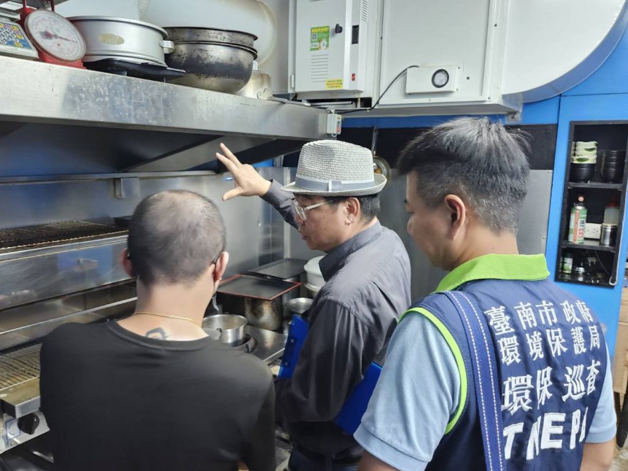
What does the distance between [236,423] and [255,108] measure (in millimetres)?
882

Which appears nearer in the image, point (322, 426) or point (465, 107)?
point (322, 426)

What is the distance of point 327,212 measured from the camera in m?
1.29

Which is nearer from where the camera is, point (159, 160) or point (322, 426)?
point (322, 426)

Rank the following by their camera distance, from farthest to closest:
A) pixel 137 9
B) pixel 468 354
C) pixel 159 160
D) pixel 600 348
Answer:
1. pixel 159 160
2. pixel 137 9
3. pixel 600 348
4. pixel 468 354

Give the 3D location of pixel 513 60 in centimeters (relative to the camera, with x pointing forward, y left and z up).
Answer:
(197, -82, 72)

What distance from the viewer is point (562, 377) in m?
0.72

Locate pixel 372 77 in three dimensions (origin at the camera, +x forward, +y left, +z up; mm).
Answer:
(2246, -275, 739)

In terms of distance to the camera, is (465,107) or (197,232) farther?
(465,107)

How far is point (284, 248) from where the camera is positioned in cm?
286

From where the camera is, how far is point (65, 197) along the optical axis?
168cm

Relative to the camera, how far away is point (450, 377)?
2.10 feet

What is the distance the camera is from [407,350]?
66 centimetres

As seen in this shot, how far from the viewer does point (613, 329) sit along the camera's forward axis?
7.48 ft

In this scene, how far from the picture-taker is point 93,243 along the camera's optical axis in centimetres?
128

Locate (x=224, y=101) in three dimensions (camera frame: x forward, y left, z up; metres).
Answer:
(1.27, 0.24, 0.36)

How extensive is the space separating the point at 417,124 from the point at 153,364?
216cm

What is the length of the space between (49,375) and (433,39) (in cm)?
193

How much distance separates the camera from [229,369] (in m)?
0.82

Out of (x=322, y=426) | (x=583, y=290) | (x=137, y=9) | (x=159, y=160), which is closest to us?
(x=322, y=426)

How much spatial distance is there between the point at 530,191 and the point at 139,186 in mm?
1822

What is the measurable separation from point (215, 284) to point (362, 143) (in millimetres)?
1997

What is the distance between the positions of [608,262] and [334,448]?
1763 mm
